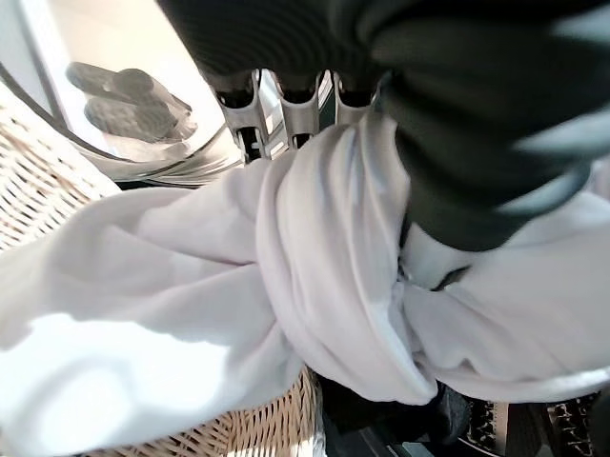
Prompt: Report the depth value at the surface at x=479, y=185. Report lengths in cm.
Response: 5.9 cm

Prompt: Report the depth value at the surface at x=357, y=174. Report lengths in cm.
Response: 8.0 cm

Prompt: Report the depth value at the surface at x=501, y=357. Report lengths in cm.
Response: 8.6 cm

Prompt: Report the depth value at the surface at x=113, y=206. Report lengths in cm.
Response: 10.5 cm

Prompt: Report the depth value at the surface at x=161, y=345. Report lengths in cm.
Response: 9.8 cm

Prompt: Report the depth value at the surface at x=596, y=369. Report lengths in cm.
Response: 8.0 cm

